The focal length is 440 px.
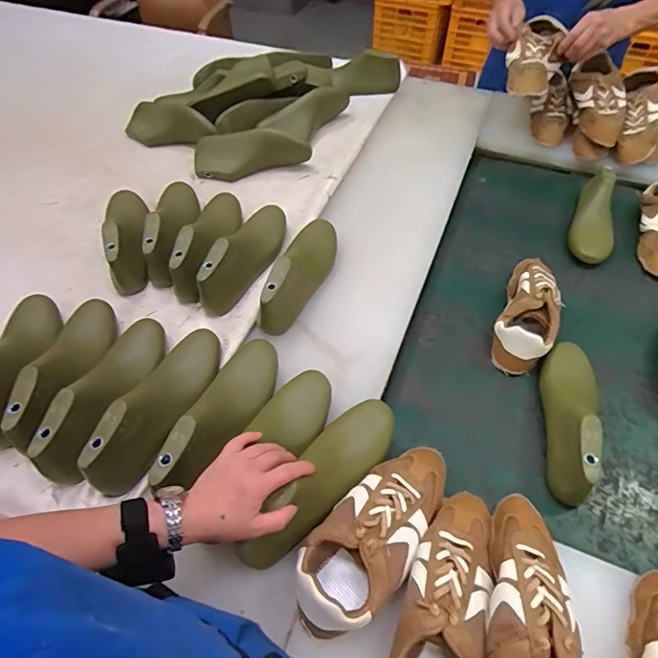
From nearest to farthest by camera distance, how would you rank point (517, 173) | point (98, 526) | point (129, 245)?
point (98, 526)
point (129, 245)
point (517, 173)

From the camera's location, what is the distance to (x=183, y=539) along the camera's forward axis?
43.3 centimetres

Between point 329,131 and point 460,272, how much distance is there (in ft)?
1.547

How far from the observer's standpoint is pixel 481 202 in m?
0.978

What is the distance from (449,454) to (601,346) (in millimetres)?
338

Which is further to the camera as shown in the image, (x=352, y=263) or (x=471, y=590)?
(x=352, y=263)

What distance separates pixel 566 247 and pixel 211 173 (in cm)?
74.9

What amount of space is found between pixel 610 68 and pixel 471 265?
60.6 centimetres

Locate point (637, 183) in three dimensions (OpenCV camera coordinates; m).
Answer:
(0.674, -0.318, 0.973)

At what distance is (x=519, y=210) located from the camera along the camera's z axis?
0.978 metres

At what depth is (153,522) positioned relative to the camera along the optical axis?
1.363ft

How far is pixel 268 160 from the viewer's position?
94.2cm

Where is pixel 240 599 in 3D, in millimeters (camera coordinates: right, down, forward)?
(-102, 311, 512)

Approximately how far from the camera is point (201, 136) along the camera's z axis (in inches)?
38.75

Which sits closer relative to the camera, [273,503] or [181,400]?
[273,503]

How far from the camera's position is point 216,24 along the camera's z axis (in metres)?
1.818

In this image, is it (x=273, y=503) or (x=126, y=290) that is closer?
(x=273, y=503)

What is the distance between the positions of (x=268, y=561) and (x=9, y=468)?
376 mm

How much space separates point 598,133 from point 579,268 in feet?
1.135

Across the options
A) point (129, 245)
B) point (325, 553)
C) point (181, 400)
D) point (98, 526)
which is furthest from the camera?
point (129, 245)

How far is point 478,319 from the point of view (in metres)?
0.804

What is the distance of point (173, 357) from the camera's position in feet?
2.143

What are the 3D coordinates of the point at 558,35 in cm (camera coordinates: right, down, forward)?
(46.2, -59.0, 89.5)
